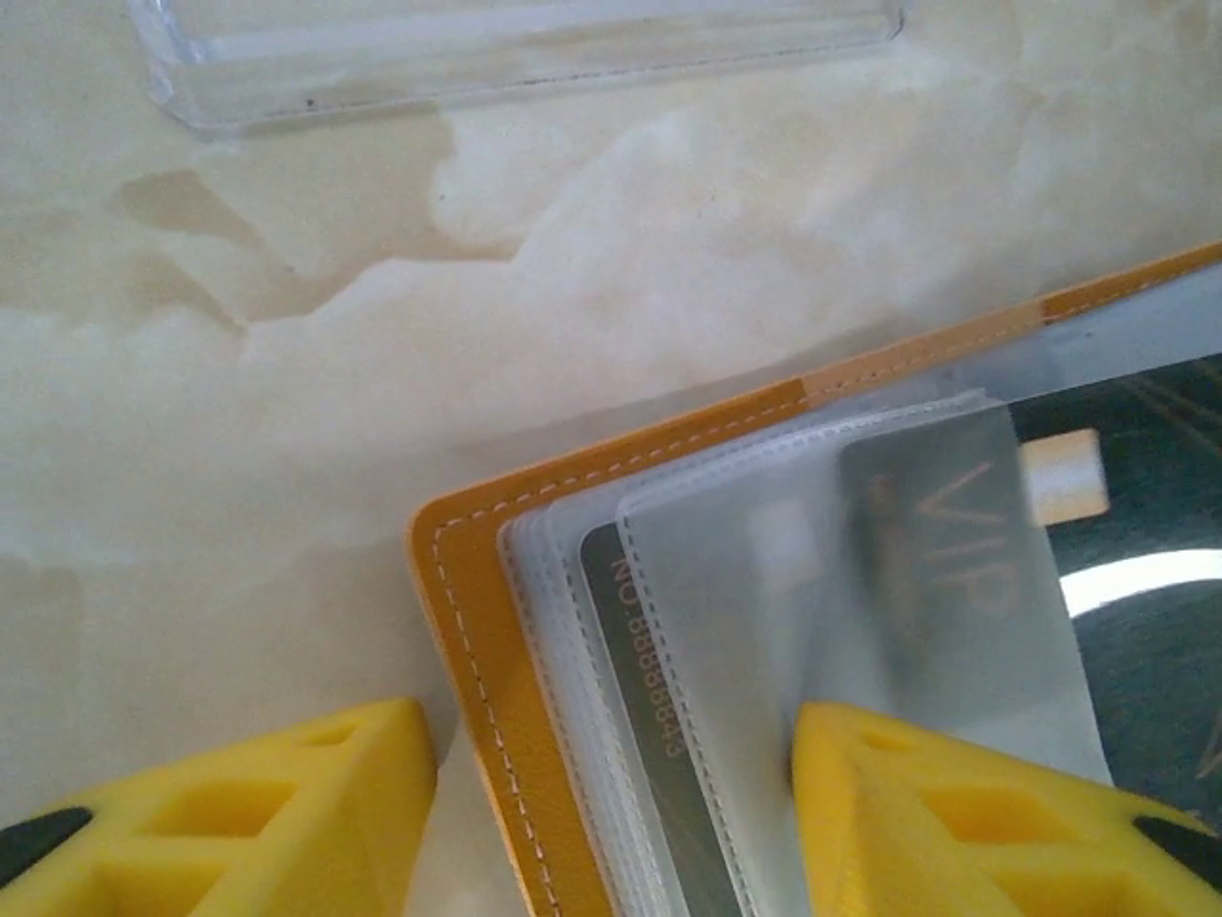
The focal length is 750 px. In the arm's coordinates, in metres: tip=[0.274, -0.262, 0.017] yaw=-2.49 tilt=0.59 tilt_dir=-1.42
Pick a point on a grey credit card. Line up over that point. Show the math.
Grey credit card: pixel (676, 791)
Spot straight below the gripper: (604, 739)
Gap right in the image ≈ 0.006 m
Gap up in the image ≈ -0.004 m
Image right, in the arm's axes = (cos(yaw), sin(yaw)) = (cos(-2.49), sin(-2.49)) = (-0.795, -0.606)
Image up, in the arm's axes = (-sin(yaw), cos(yaw)) = (0.606, -0.795)
Move = gap right × image right + gap up × image up = 0.006 × (-0.795, -0.606) + (-0.004) × (0.606, -0.795) = (-0.007, 0.000) m
Goal = tip + move = (0.274, -0.262) + (-0.007, 0.000) = (0.267, -0.262) m
Length of the move = √((-0.007)² + 0.000²) = 0.007 m
Lined up before the move (within 0.02 m)? 0.007 < 0.02, so yes
